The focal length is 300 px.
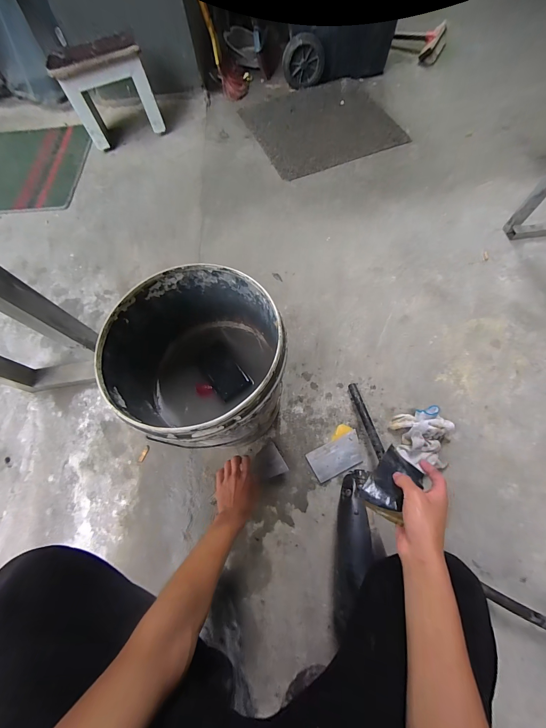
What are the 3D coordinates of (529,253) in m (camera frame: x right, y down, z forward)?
(0.809, -0.347, 0.937)

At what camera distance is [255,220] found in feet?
3.389

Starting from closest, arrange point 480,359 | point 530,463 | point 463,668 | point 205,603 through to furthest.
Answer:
point 463,668 → point 205,603 → point 530,463 → point 480,359

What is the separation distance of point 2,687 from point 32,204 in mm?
1366

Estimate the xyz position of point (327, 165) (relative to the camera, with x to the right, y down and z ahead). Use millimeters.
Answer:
(204, -748, 1120)

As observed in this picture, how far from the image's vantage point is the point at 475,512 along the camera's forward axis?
2.244 ft

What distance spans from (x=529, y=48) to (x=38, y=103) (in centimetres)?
218.9

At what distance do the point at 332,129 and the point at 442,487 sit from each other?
1.338m

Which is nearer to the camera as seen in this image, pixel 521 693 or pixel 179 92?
pixel 521 693

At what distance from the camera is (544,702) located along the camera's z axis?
554mm

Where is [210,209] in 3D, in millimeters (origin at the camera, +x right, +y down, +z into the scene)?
(-222, -553, 1061)

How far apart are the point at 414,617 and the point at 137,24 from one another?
73.62 inches

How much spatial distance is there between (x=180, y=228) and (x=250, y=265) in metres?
0.294

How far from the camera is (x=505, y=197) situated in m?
1.025

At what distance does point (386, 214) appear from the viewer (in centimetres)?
102.4

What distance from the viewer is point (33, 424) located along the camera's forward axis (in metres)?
0.826

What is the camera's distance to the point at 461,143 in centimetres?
116.2

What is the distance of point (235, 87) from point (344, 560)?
1755 millimetres

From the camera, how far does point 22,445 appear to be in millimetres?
804

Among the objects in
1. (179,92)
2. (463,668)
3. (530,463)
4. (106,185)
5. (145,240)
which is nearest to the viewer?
(463,668)

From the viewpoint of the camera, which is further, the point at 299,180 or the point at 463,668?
the point at 299,180

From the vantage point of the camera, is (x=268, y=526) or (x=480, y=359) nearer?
(x=268, y=526)

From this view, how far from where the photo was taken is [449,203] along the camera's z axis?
3.394 ft
